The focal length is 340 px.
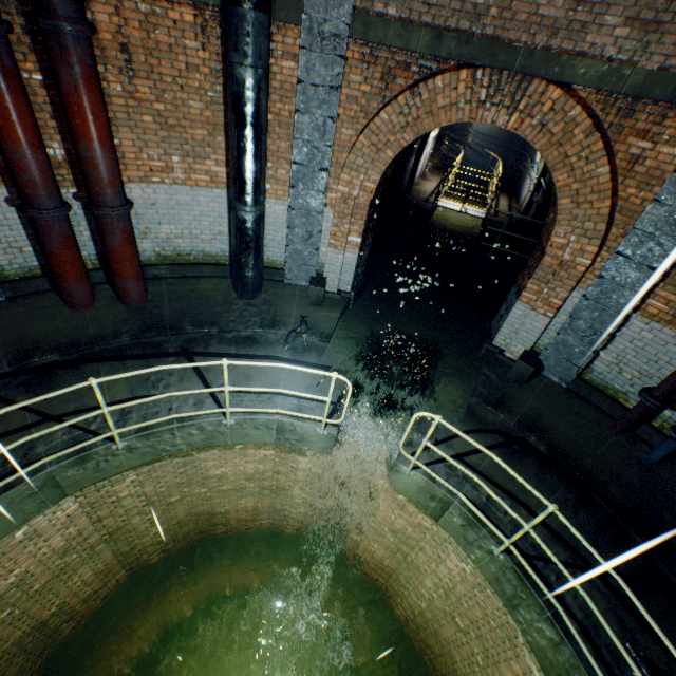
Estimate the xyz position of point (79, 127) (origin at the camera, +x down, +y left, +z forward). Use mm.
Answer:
(-2803, 3435, 4496)

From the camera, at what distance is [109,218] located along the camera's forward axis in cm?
529

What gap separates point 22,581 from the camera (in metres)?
5.02

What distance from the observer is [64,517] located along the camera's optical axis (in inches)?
201

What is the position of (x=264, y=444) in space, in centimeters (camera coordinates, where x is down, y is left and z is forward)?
(195, 135, 621)

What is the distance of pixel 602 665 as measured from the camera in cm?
356

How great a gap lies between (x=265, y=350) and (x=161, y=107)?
165 inches

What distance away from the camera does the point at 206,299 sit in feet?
22.6

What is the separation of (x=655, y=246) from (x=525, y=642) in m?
5.75

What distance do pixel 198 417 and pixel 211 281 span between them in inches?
125

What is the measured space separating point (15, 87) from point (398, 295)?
7.75m

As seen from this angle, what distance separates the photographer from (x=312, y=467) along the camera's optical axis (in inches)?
257

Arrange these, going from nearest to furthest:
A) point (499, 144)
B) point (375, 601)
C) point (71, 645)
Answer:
point (71, 645) < point (375, 601) < point (499, 144)

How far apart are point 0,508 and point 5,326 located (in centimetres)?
301

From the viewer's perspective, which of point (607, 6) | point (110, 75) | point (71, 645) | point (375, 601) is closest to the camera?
point (607, 6)

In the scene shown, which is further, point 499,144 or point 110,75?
point 499,144

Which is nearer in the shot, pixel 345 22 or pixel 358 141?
pixel 345 22

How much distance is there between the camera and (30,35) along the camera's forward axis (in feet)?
14.0

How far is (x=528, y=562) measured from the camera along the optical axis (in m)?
4.23

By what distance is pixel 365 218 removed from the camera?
21.9 feet

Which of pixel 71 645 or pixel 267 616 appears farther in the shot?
pixel 267 616

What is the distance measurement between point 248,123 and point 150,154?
1.82 m

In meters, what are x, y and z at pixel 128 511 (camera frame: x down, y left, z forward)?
(3.10, 3.74, 6.04)
